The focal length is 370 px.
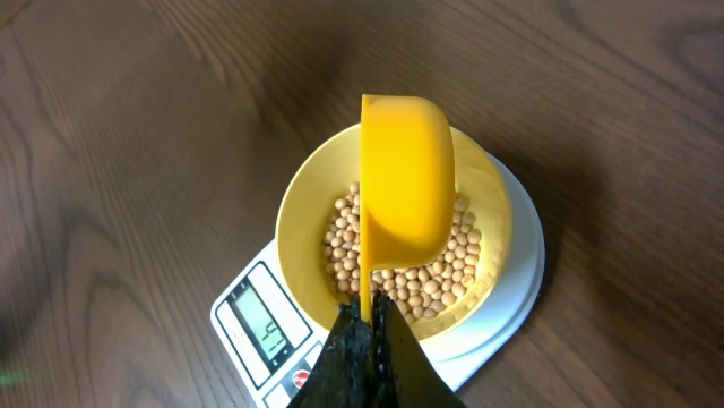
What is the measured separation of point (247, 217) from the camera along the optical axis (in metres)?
0.315

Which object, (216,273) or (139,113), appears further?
(139,113)

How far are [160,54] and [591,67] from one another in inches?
18.12

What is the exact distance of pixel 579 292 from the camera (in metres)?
0.218

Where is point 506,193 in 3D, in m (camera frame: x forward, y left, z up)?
(0.165, -0.067, 0.004)

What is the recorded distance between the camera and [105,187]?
389 mm

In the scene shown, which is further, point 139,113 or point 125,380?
point 139,113

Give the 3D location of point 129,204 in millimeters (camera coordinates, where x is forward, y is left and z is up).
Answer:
(367, 231, -2)

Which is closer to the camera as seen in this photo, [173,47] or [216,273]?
[216,273]

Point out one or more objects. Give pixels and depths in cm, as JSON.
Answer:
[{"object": "small round pale-yellow plastic bowl", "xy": [296, 221], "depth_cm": 20.9}]

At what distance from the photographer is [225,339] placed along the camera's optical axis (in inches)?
10.32

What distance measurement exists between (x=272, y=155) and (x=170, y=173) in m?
0.115

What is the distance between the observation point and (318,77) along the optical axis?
35.0cm

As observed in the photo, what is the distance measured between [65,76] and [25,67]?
0.360 feet

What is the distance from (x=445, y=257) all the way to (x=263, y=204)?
0.573 feet

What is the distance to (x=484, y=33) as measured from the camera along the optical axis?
31.0 cm

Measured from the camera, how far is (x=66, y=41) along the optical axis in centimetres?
53.7

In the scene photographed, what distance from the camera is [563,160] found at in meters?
0.250
